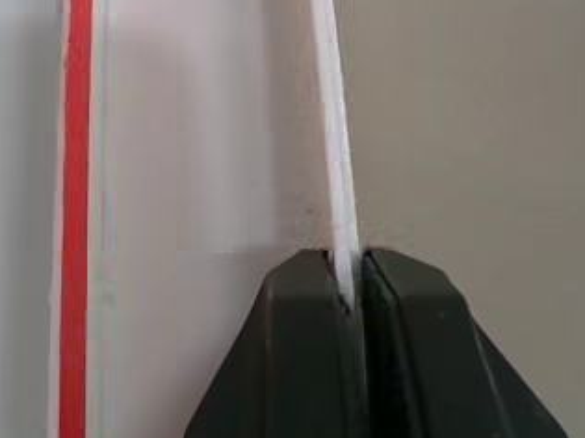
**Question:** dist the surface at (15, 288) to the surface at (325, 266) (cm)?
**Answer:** My estimate is 5.1 cm.

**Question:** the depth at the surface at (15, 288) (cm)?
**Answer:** About 10.9 cm from the camera.

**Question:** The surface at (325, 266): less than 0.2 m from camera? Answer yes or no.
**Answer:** Yes

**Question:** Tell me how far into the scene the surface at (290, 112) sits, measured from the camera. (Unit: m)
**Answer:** It's 0.116 m away.

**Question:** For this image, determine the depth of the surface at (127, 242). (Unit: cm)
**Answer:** About 11.1 cm from the camera.

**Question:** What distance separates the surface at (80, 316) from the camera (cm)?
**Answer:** Somewhere near 10.7 cm.

